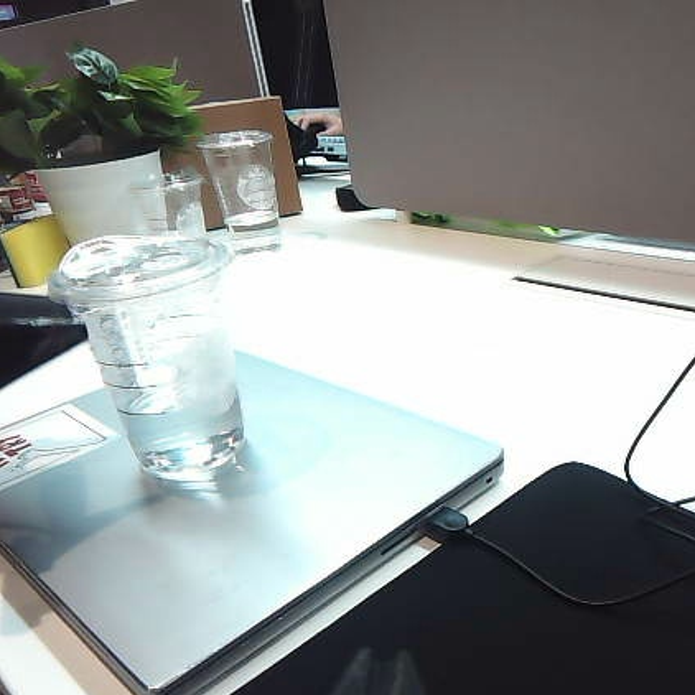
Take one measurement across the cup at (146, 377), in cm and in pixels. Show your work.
Physical size ≈ 13.9 cm
Edge pixels: (136, 238), (154, 474)
Size in the image = √((154 − 136)² + (474 − 238)²) = 237 px
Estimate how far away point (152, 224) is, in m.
0.940
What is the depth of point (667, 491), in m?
0.426
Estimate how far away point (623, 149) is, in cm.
79.0
